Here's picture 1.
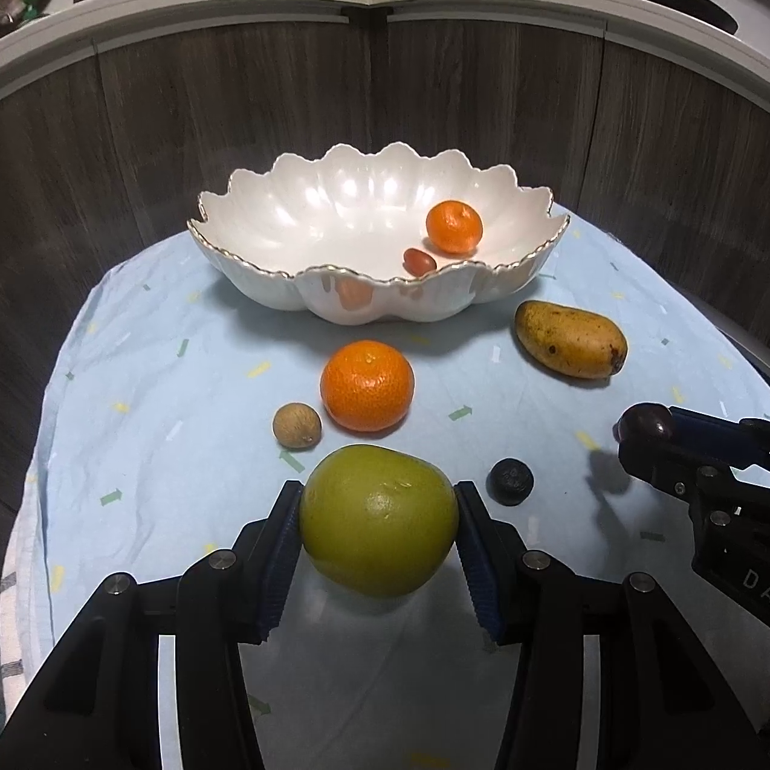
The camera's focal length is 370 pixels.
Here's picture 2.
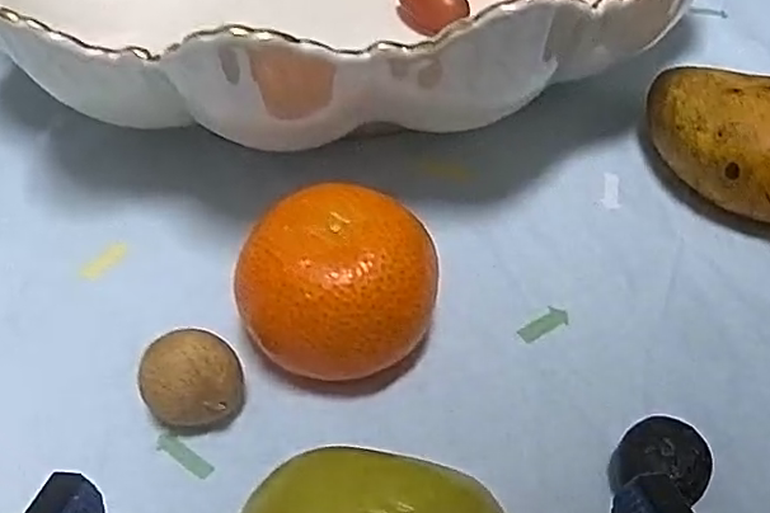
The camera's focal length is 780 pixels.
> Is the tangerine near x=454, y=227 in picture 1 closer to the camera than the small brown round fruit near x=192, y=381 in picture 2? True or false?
False.
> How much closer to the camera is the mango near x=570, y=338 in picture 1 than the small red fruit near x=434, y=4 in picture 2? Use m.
0.064 m.
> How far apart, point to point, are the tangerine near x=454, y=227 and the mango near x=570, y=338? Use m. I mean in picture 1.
0.133 m.
